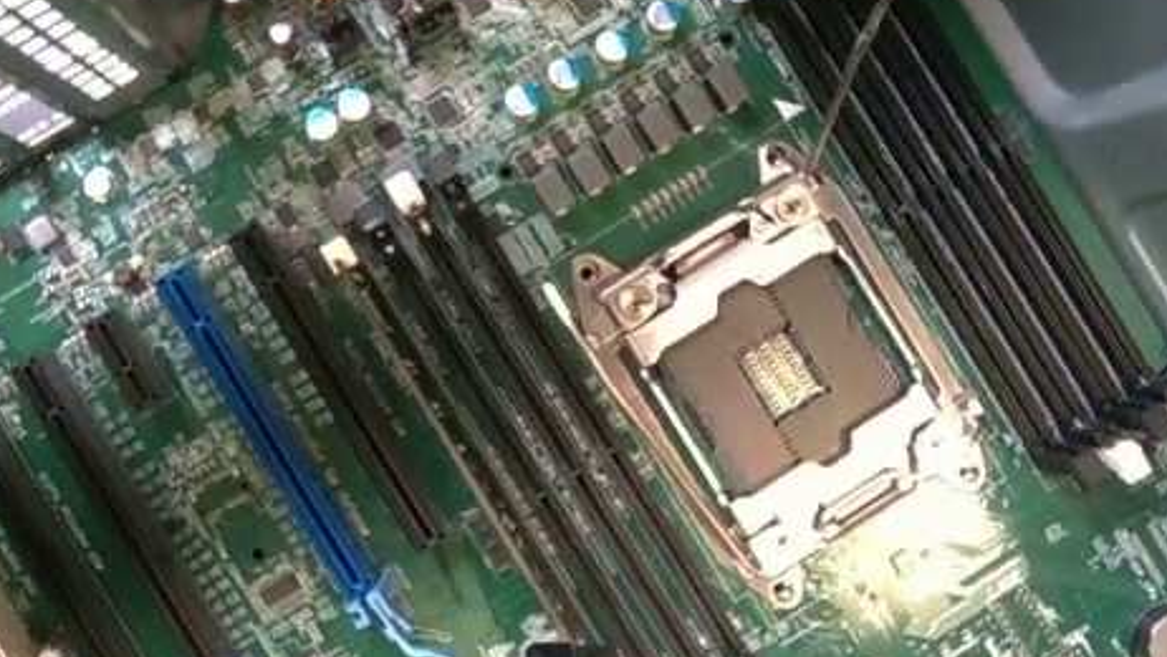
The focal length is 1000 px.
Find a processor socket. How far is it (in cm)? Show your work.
Pixel: (766, 349)
Endpoints: (695, 231), (863, 519)
Span in pixels = √((863 - 695)² + (519 - 231)²) = 333 px
Physical span ≈ 8.3 cm
Depth = focal length × physical span / span in pixels = 1000 × 8.3 / 333 = 24.9 cm
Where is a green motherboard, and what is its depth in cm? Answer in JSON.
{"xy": [953, 645], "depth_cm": 25.0}
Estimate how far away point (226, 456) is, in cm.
24.8
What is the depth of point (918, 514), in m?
0.250
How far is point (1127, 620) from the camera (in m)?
0.252
